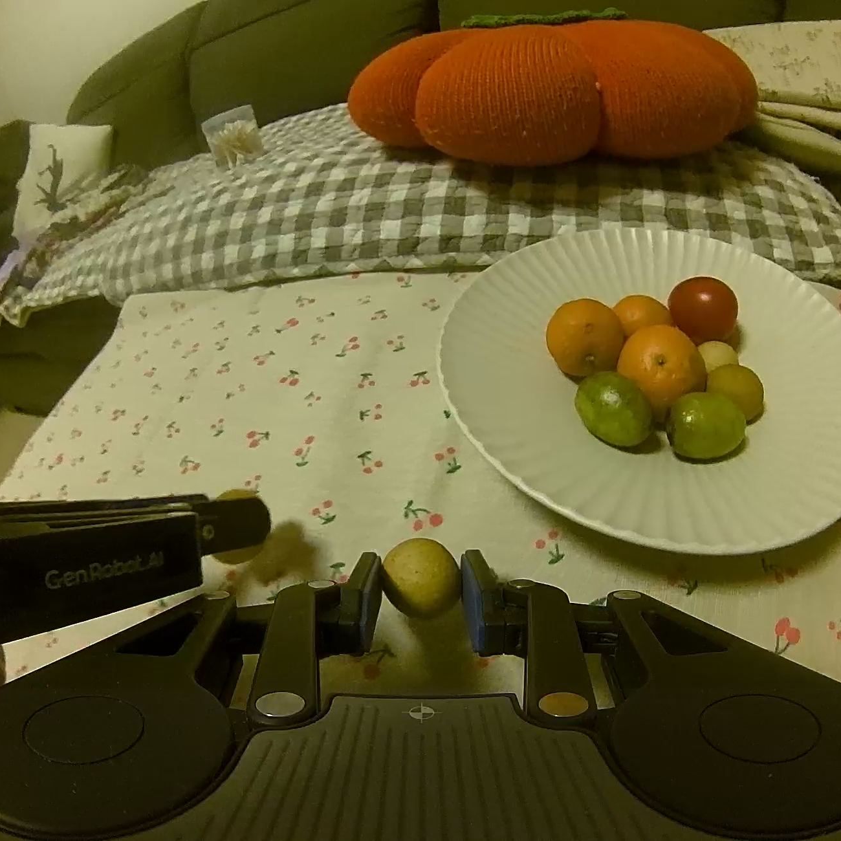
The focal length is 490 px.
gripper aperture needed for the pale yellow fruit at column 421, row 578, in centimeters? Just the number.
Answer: 2.2
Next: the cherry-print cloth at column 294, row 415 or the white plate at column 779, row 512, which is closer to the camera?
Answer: white plate
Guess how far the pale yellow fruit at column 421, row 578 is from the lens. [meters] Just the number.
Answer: 0.128
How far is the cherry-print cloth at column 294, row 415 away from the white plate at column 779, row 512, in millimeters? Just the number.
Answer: 239
